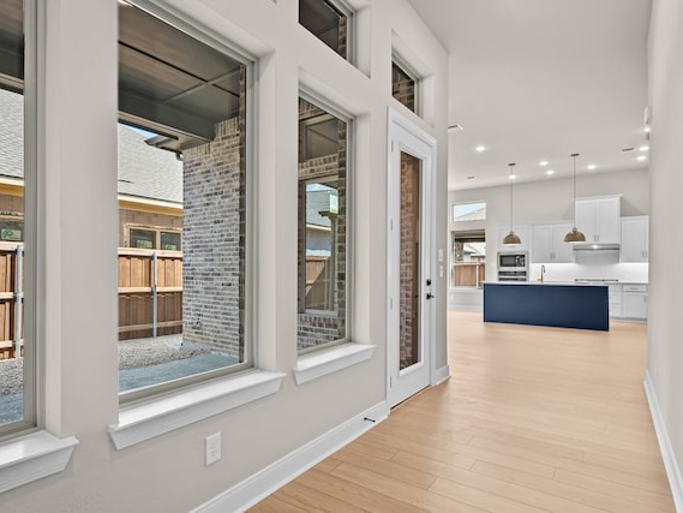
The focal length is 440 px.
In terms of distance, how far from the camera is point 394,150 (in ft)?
11.1

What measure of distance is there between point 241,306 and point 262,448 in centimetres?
72

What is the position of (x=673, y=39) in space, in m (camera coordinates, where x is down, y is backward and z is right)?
(-1.10, -2.24, 1.68)

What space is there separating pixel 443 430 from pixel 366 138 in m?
2.07

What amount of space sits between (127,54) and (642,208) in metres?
10.3

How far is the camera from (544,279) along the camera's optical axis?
10124 millimetres

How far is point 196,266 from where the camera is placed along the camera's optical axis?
84.1 inches

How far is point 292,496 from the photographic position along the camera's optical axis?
2124 mm

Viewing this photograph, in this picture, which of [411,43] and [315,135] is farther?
[411,43]

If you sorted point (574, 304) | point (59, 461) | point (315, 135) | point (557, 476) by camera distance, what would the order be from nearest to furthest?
1. point (59, 461)
2. point (557, 476)
3. point (315, 135)
4. point (574, 304)

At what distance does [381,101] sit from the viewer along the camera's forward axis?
126 inches

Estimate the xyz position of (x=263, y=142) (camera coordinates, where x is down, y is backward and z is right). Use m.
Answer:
(-0.60, -2.28, -0.41)

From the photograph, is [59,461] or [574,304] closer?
[59,461]

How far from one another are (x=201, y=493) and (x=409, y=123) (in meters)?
2.95

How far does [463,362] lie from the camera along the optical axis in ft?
16.7

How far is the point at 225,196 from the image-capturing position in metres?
2.29

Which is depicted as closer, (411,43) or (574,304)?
(411,43)

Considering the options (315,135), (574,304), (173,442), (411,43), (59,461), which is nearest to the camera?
(59,461)

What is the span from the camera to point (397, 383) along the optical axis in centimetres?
347

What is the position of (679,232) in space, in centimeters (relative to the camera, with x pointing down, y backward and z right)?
(-12, -214, 163)

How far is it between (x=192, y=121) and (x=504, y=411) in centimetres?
299

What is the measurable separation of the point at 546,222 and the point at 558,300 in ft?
8.50

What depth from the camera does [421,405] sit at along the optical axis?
11.4ft
